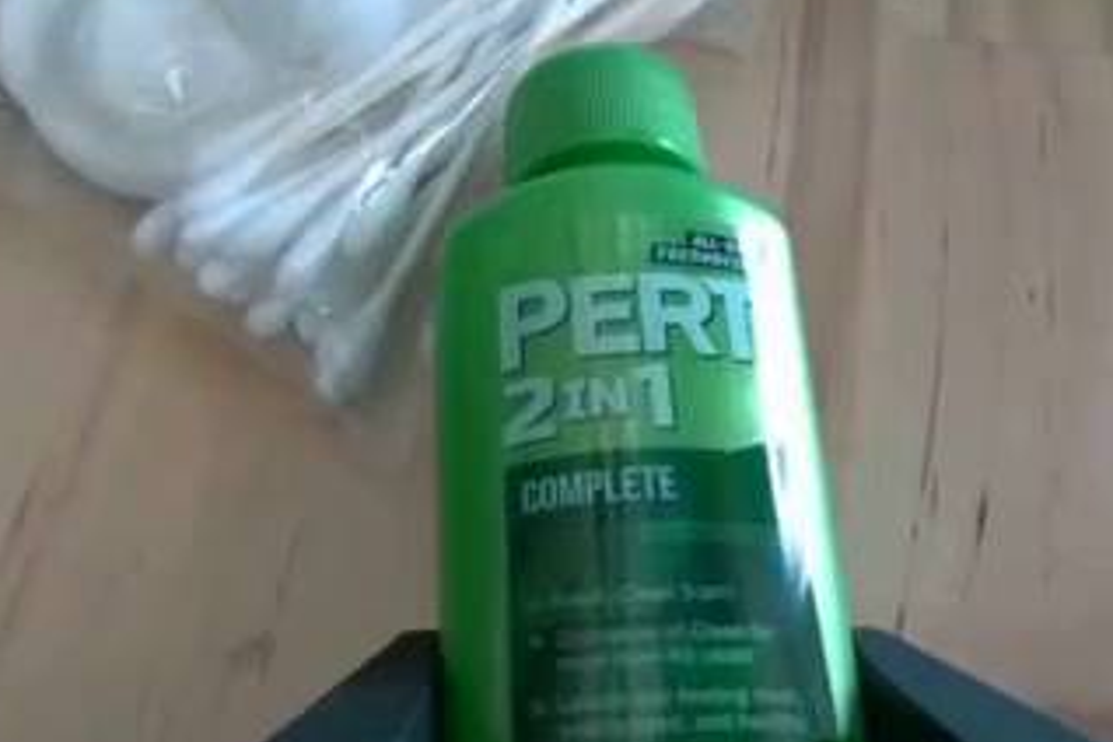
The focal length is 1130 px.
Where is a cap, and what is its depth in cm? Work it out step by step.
Pixel: (603, 96)
Opposite edges: (504, 118), (693, 104)
Size in pixels = √((693 − 504)² + (118 − 104)²) = 190 px
True size ≈ 2.0 cm
Depth = focal length × true size ÷ size in pixels = 1130 × 2.0 ÷ 190 = 11.9 cm
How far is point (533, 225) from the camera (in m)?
0.11
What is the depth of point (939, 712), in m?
0.08
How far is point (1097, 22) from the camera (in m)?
0.15
